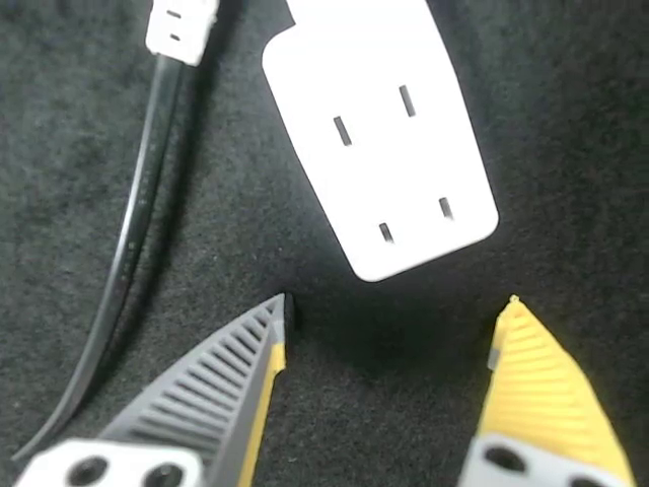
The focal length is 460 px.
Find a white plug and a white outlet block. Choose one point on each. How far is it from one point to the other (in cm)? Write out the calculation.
White plug: pixel (181, 22), depth ≈ 8.2 cm
White outlet block: pixel (380, 132), depth ≈ 8.0 cm
Difference across the image ≈ 4.0 cm
Depth difference = 8.2 - 8.0 = 0.2 cm
Total distance = sqrt(difference across the image^2 + depth difference^2) = sqrt(4.0^2 + 0.2^2) = 4.0 cm
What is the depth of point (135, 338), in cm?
11.9
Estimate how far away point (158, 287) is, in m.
0.113
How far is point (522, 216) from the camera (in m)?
0.108
